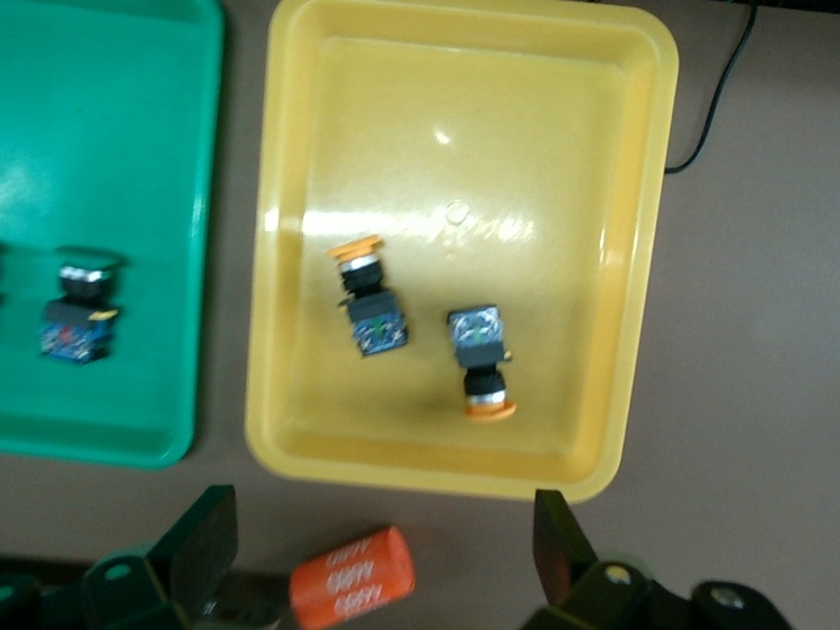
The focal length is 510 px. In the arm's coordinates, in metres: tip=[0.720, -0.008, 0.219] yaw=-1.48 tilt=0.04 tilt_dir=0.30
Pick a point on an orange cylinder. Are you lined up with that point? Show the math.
Orange cylinder: pixel (352, 576)
Where the gripper would land: (408, 374)
Error right in the picture ~ -0.041 m
Error up in the picture ~ -0.140 m
Picture right, in the arm's axes = (cos(yaw), sin(yaw)) = (cos(-1.48), sin(-1.48)) = (0.091, -0.996)
Picture up, in the arm's axes = (-sin(yaw), cos(yaw)) = (0.996, 0.091)
Move = error right * picture right + error up * picture up = -0.041 * (0.091, -0.996) + (-0.140) * (0.996, 0.091) = (-0.143, 0.028) m
Target = tip + move = (0.720, -0.008) + (-0.143, 0.028) = (0.577, 0.020) m
Length of the move = sqrt((-0.143)**2 + 0.028**2) = 0.146 m
Lined up (within 0.02 m)? 0.146 >= 0.02, so no
